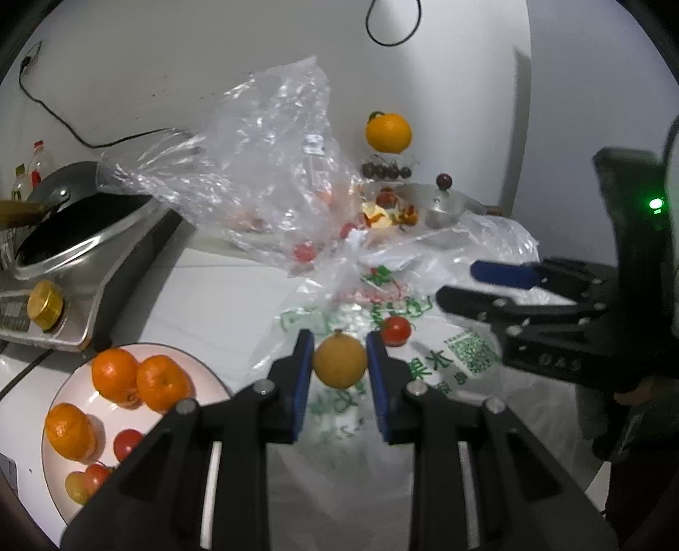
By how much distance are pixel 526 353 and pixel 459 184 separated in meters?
0.770

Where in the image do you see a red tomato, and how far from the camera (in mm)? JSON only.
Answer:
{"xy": [396, 331], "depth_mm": 212}

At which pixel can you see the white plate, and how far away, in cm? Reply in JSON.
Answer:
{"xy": [200, 373], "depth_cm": 15.0}

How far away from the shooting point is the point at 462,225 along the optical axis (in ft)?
0.825

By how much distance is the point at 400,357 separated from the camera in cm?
21.2

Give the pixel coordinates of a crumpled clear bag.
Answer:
(263, 170)

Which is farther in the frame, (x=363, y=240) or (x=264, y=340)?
(x=363, y=240)

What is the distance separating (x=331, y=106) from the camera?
50.9 cm

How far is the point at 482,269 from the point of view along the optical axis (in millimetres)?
181

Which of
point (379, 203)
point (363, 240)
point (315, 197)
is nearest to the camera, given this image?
point (363, 240)

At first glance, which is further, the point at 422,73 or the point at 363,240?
the point at 422,73

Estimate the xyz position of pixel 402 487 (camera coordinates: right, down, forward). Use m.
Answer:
(0.040, 0.131, 0.115)

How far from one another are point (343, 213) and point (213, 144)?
188mm

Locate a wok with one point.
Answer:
[77, 237]

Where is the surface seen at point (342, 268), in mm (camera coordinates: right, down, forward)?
(5, -5, 248)

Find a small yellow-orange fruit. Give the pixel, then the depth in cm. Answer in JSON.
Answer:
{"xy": [340, 360], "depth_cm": 10.9}

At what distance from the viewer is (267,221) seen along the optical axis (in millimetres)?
309

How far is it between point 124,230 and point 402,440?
0.320 metres

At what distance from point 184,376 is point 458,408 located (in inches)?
6.52

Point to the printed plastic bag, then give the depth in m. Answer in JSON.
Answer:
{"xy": [425, 369], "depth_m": 0.201}

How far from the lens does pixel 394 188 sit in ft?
1.414

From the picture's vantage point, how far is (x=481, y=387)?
0.181 metres

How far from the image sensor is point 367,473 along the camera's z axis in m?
0.124
